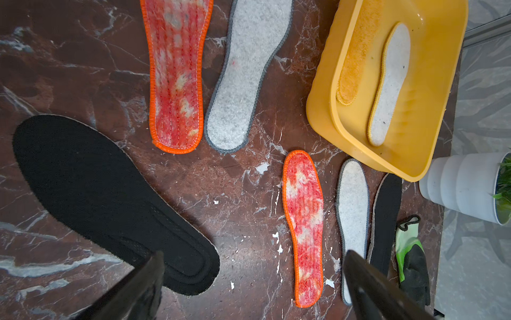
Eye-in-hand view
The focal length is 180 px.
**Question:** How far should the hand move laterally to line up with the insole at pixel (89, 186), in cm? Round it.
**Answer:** 16 cm left

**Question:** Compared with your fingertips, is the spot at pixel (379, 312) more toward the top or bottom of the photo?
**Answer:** bottom

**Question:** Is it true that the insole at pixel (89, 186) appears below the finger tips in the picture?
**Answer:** no

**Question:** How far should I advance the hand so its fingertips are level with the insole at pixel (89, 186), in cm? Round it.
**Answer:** 8 cm

